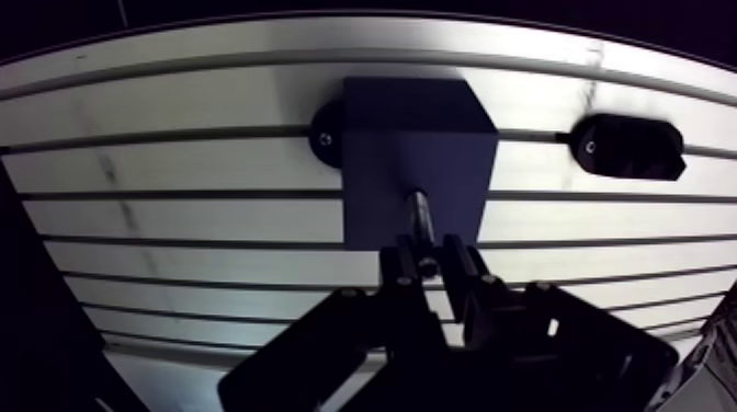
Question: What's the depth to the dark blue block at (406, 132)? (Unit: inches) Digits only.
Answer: 7.4

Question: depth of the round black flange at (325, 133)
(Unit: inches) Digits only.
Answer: 10.0

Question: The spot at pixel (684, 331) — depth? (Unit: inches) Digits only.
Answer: 16.8

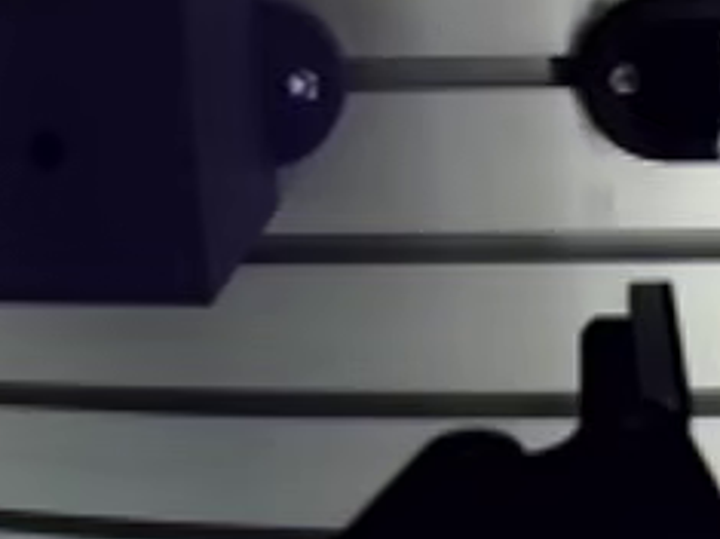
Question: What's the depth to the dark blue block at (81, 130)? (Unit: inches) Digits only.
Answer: 10.3

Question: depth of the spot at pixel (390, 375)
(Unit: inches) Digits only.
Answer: 13.7

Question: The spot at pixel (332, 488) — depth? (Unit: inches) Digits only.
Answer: 14.5

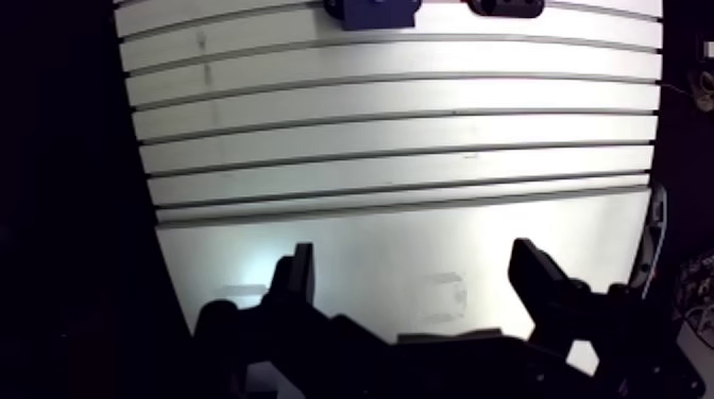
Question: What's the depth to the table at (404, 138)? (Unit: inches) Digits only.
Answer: 20.6

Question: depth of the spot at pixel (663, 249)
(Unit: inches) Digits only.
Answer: 66.4

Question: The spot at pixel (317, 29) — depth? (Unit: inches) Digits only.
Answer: 18.4

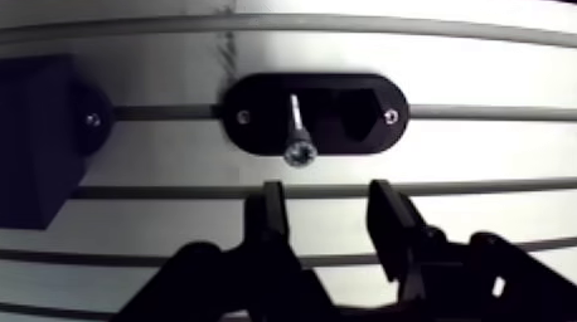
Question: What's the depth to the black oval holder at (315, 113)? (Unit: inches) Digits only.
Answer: 10.3

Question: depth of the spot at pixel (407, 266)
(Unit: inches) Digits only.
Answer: 5.3

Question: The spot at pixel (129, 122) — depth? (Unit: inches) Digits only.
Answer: 10.5

